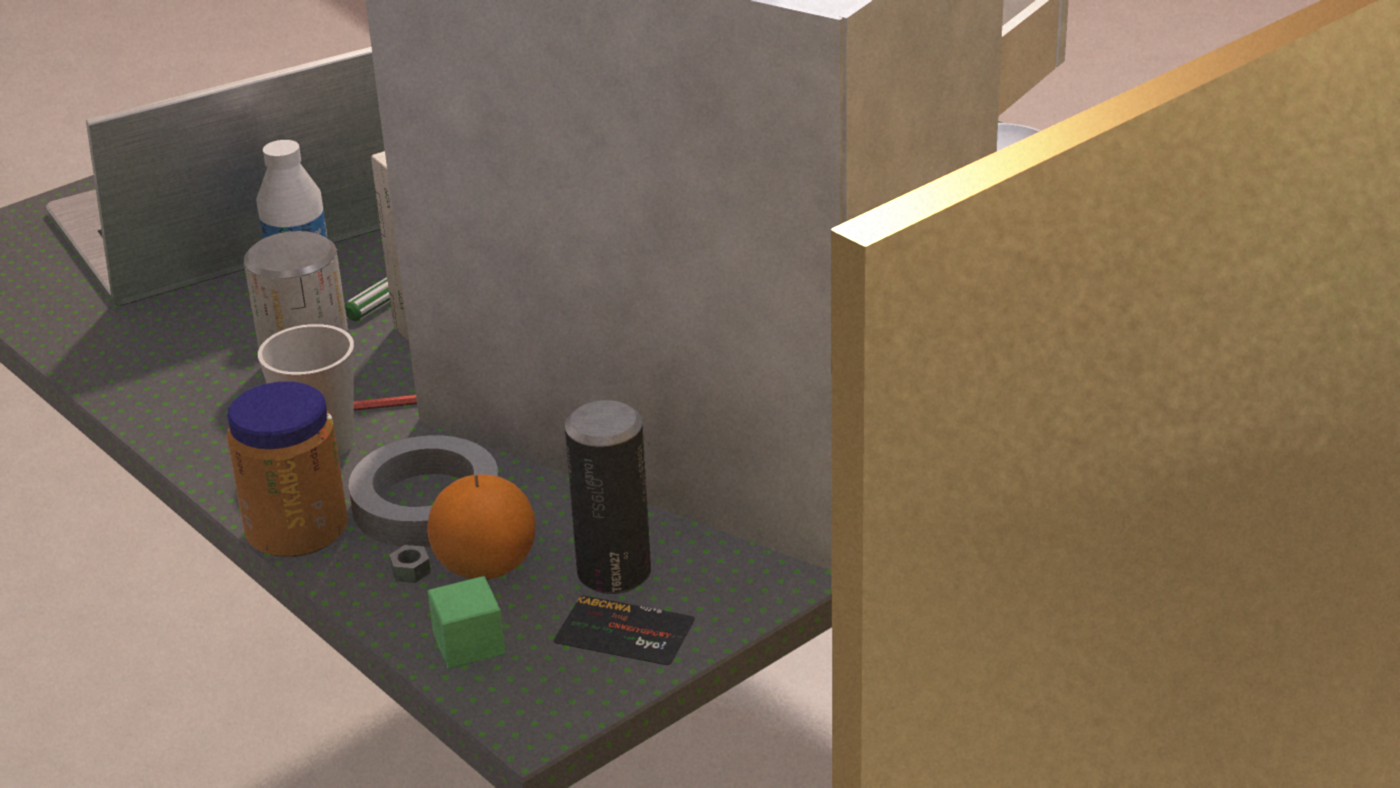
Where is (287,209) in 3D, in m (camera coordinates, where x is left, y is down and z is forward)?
(0.346, -0.155, 1.783)

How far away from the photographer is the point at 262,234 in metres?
1.813

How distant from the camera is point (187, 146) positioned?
5.873 ft

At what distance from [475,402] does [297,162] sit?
0.957 ft

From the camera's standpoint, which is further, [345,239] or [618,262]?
[345,239]

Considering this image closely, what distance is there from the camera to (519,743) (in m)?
1.374

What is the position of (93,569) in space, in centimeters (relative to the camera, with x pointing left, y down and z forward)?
(80.7, 23.3, 282.7)

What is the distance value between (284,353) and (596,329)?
0.911 ft

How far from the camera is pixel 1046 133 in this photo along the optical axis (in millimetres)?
939

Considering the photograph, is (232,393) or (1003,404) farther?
(232,393)

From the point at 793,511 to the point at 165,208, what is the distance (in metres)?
0.657

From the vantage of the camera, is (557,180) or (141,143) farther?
(141,143)

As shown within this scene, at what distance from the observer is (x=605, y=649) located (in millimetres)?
1449

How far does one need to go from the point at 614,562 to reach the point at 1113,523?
19.12 inches

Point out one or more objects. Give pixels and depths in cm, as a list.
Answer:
- laptop (215, 172): 182.4 cm

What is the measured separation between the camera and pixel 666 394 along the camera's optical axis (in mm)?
1522

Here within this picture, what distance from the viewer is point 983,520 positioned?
99.8 centimetres

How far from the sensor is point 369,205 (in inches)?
76.46
